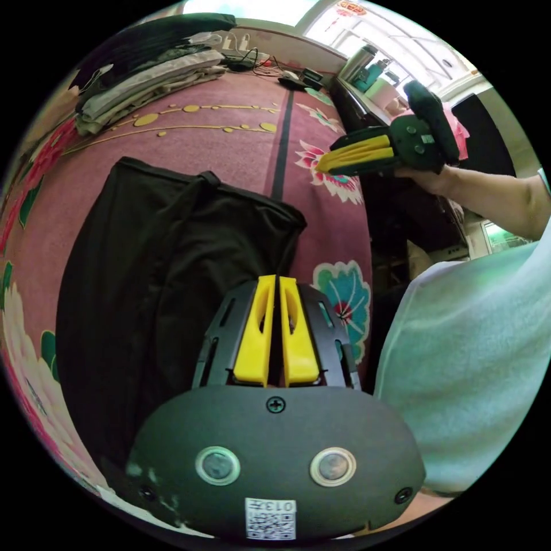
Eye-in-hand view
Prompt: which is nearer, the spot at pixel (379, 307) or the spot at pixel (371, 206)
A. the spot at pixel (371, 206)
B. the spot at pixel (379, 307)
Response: B

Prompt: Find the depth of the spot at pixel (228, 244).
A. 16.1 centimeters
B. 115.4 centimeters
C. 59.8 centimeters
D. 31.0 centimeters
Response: A

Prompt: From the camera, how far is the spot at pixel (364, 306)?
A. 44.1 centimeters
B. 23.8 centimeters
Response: B

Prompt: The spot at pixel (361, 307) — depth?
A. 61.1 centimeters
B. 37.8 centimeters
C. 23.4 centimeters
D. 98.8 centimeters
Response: C

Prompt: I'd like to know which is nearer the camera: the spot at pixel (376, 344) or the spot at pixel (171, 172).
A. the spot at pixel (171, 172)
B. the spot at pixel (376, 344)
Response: A

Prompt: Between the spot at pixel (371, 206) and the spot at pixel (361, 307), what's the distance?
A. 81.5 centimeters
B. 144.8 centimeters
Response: A

